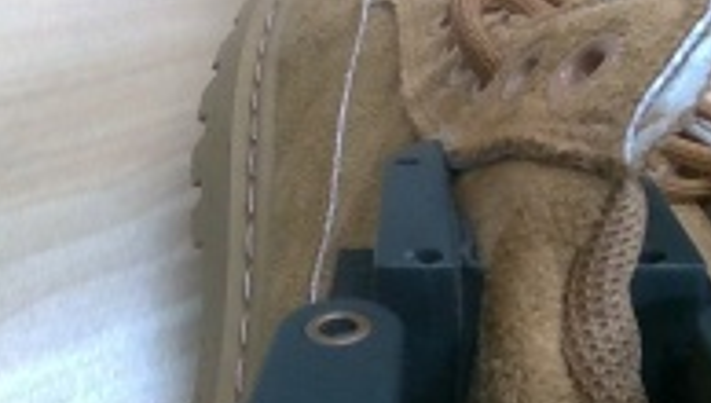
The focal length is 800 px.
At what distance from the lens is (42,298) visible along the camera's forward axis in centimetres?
22.7

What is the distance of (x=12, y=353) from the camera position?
8.56 inches

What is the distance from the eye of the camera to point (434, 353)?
85 millimetres

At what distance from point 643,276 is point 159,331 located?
0.174 meters

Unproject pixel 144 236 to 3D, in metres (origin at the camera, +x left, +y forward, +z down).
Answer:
(0.061, 0.244, 0.010)

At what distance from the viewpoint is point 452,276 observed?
84mm

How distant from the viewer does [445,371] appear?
85mm

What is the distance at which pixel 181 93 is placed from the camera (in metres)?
0.272

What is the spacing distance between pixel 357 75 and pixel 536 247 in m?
0.084

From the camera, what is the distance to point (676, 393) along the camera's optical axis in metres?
0.080

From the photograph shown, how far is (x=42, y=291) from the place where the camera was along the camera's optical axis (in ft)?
0.746

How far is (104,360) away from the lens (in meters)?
0.222

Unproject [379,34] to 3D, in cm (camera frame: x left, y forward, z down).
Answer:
(-0.5, 16.4, -3.4)

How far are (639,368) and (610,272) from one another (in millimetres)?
10

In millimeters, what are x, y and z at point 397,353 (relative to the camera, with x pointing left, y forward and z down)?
(-4, 74, 14)
